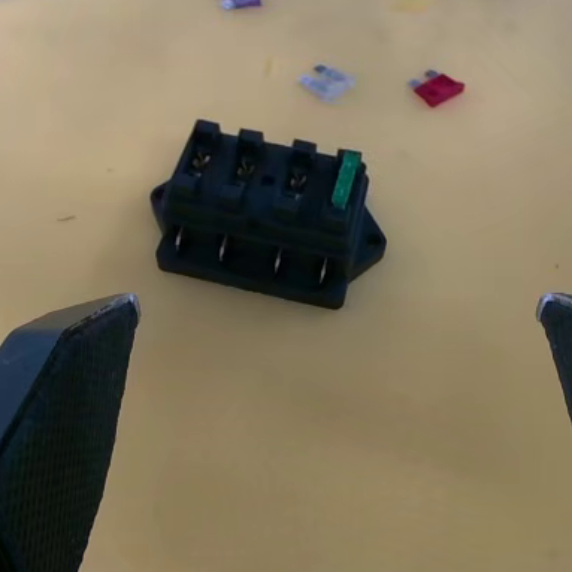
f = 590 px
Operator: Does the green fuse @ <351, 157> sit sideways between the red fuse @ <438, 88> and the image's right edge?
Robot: No
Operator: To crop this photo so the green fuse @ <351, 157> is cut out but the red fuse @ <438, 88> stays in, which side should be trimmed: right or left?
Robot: Left
